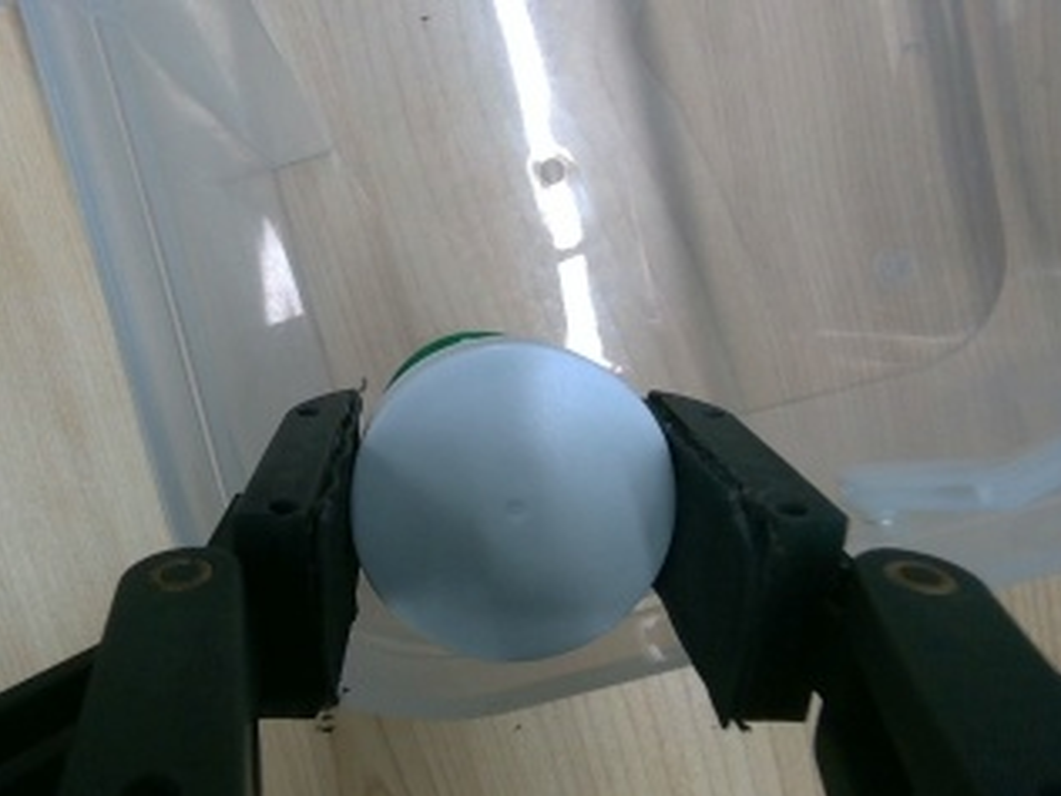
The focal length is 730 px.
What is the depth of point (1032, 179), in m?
0.184
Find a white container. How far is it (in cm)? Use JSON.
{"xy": [797, 203], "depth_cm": 18.4}
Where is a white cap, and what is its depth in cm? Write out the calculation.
Pixel: (512, 488)
Endpoints: (368, 430), (653, 572)
Size in the image = √((653 − 368)² + (572 − 430)²) = 318 px
Physical size ≈ 3.7 cm
Depth = focal length × physical size / size in the image = 730 × 3.7 / 318 = 8.5 cm
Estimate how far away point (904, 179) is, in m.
0.184
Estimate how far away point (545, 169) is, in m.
0.183
